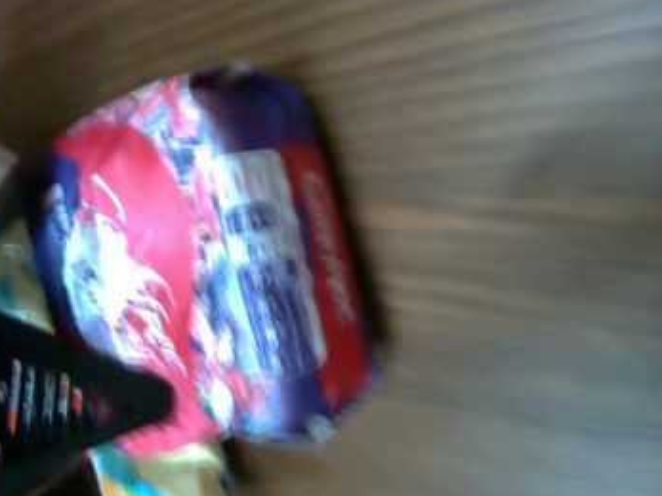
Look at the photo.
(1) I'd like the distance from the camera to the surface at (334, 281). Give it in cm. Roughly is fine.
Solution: 22 cm or so.
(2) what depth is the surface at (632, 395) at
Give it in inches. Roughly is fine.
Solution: Maybe 8 in.
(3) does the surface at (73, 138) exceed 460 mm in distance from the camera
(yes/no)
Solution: No
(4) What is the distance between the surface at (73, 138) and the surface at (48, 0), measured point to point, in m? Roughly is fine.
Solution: They're about 0.10 m apart.
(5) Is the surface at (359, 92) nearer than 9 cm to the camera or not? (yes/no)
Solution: No
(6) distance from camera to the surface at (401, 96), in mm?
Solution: 216 mm or so.
